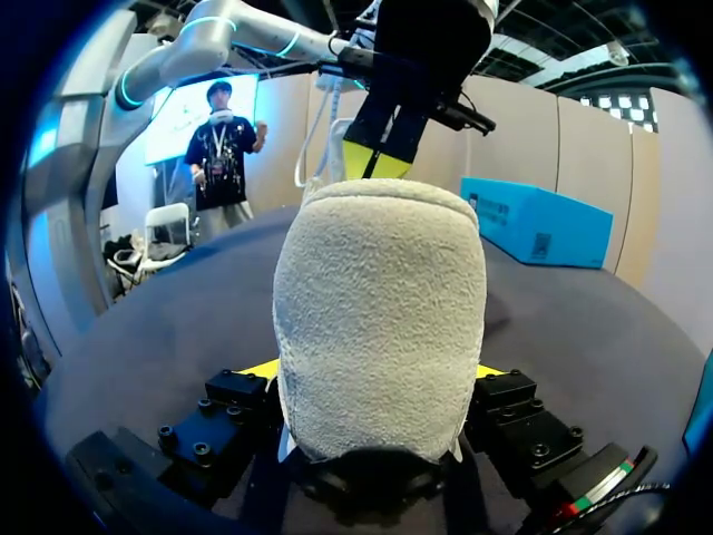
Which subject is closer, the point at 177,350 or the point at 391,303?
the point at 391,303

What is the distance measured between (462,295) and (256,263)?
325mm

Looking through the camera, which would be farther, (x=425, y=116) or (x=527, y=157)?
(x=527, y=157)

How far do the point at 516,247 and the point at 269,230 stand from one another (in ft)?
1.73

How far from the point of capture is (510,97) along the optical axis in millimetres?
1234

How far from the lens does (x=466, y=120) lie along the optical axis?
134 millimetres

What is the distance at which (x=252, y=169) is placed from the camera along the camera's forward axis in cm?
166.3

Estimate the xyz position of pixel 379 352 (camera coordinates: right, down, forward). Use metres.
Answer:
(0.002, 0.020, 0.058)

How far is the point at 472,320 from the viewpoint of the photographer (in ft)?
0.21

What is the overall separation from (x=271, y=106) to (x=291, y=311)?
2.16m

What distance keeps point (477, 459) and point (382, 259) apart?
0.12 meters

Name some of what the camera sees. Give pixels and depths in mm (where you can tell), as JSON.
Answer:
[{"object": "teal shoebox", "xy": [536, 219], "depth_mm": 328}, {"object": "dark table", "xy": [167, 302]}, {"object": "insole", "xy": [381, 318], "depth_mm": 59}]

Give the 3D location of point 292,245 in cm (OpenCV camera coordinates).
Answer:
(-2.3, -0.8, 6.5)

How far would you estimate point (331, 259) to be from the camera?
0.199 ft

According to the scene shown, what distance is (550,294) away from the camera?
258 mm

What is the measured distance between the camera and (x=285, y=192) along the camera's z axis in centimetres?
179.9

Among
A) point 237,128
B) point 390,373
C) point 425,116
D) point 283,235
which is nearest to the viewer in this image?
point 390,373

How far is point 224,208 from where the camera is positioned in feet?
4.18
